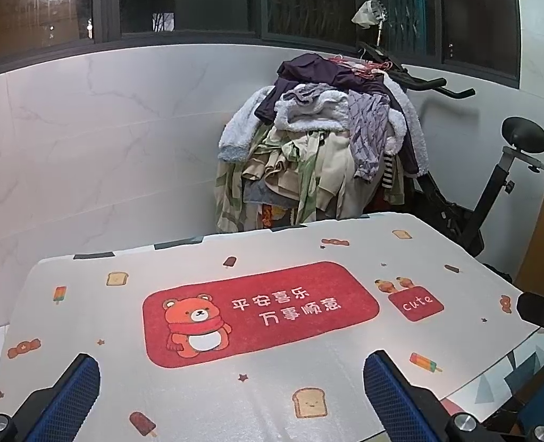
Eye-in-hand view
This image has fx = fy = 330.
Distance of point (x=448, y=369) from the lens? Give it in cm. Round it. 39 cm
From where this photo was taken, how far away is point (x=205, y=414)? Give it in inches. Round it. 13 in
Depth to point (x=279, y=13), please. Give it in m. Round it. 1.53 m
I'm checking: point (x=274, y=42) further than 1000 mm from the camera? yes
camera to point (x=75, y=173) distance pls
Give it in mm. 1032 mm
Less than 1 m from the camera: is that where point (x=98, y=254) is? yes
